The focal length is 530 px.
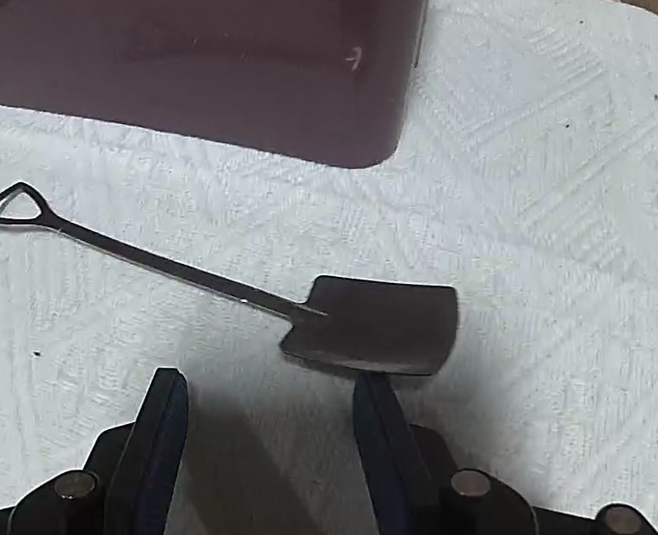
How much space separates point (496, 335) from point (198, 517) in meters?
0.085

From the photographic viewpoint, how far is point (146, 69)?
0.155 meters

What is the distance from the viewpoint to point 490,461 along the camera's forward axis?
0.375 feet

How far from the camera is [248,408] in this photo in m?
0.120

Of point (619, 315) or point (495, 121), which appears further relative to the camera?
point (495, 121)

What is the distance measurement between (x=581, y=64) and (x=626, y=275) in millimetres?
111

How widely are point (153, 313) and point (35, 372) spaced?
0.118 feet

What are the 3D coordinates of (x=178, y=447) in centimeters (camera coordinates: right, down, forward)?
(-3.0, 3.7, 10.2)

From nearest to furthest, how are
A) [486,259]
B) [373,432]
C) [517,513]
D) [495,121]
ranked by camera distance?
[517,513]
[373,432]
[486,259]
[495,121]

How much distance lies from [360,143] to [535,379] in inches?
3.39

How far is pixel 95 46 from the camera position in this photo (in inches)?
5.96

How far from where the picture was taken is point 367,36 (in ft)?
0.428

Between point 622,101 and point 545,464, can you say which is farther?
point 622,101

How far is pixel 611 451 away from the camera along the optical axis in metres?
0.114

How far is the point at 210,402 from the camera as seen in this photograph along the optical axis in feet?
0.396

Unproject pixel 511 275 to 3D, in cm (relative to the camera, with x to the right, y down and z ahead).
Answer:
(5.1, 0.3, 14.3)

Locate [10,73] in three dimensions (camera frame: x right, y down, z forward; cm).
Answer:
(-12.2, -7.5, 16.8)

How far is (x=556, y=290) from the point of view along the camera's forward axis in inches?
5.52

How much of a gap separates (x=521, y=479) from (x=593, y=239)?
7.8 centimetres

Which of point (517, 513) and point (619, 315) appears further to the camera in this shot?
point (619, 315)

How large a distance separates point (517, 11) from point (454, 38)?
0.050m

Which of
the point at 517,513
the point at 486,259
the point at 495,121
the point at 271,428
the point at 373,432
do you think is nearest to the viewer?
the point at 517,513

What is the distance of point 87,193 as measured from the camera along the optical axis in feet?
0.510
